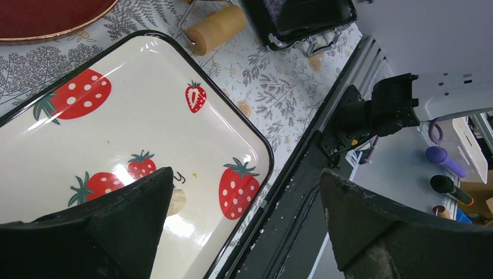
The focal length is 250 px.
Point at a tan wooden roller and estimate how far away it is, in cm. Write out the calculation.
Pixel: (216, 29)
Endpoints: (209, 16), (223, 41)
Apparent span = √((223 − 209)² + (41 − 16)²) = 29 px
Physical span ≈ 3.9 cm
Distance = focal length × physical span ÷ apparent span = 250 × 3.9 ÷ 29 = 33.6 cm
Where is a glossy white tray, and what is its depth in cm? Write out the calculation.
Pixel: (127, 119)
Endpoints: (20, 106), (257, 192)
Apparent span = √((257 − 20)² + (192 − 106)²) = 252 px
Physical span ≈ 28.5 cm
Distance = focal length × physical span ÷ apparent span = 250 × 28.5 ÷ 252 = 28.3 cm
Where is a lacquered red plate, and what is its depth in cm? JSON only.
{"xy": [35, 20], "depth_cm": 25.9}
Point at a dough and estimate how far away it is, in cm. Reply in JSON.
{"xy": [178, 200], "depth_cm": 28.4}
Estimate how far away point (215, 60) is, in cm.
38.1
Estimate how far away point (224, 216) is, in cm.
33.9
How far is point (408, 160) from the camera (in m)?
0.657
